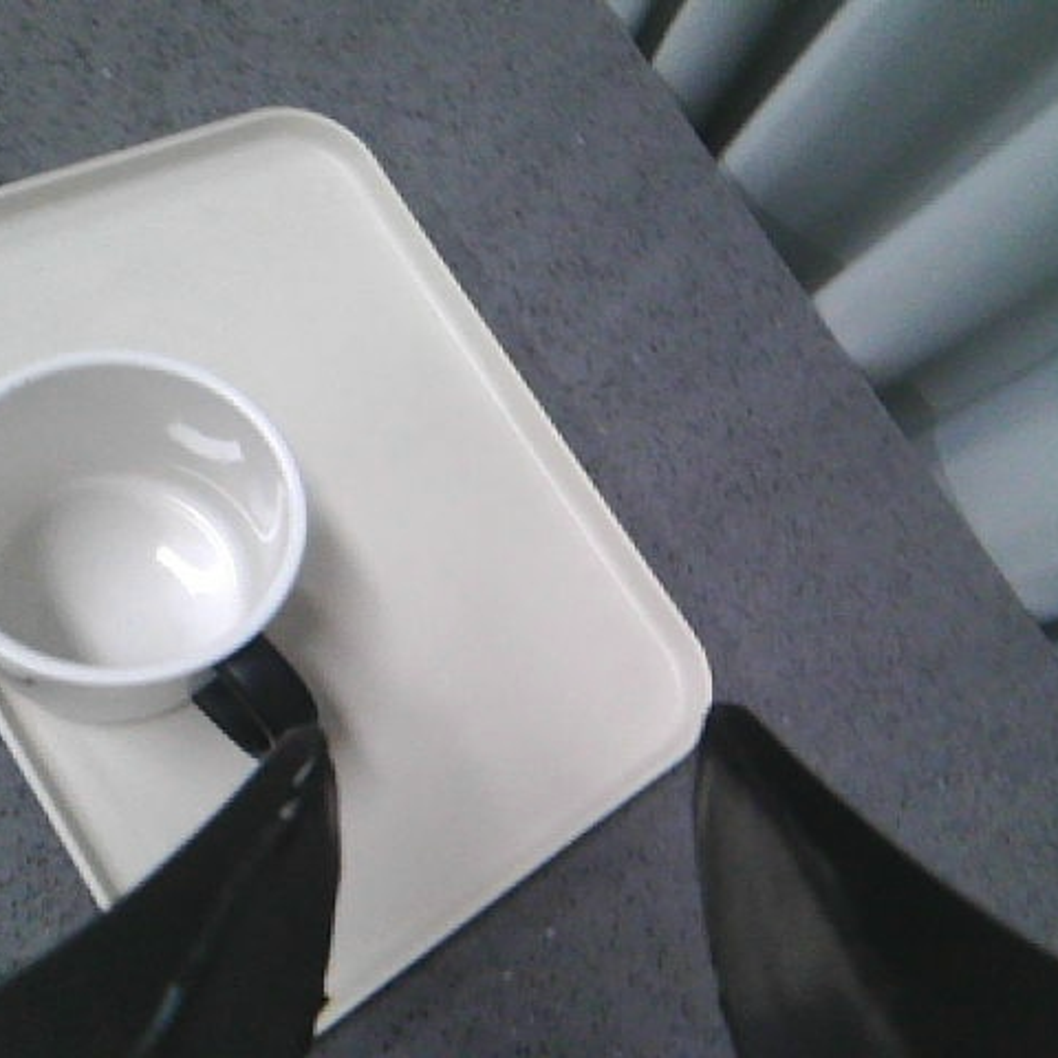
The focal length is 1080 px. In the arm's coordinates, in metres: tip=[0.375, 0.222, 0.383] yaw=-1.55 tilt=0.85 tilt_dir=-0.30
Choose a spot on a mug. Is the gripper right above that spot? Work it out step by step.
Mug: pixel (111, 501)
Going straight down, the gripper lands at: (261, 948)
Error right in the image: about -0.062 m
Error up in the image: about 0.140 m
Image right, in the arm's axes = (cos(yaw), sin(yaw)) = (cos(-1.55), sin(-1.55)) = (0.021, -1.000)
Image up, in the arm's axes = (-sin(yaw), cos(yaw)) = (1.000, 0.021)
Move = error right * image right + error up * image up = -0.062 * (0.021, -1.000) + 0.140 * (1.000, 0.021) = (0.139, 0.065) m
Target = tip + move = (0.375, 0.222) + (0.139, 0.065) = (0.514, 0.287) m
Length of the move = sqrt(0.139^2 + 0.065^2) = 0.153 m
Lined up (within 0.02 m)? 0.153 >= 0.02, so no
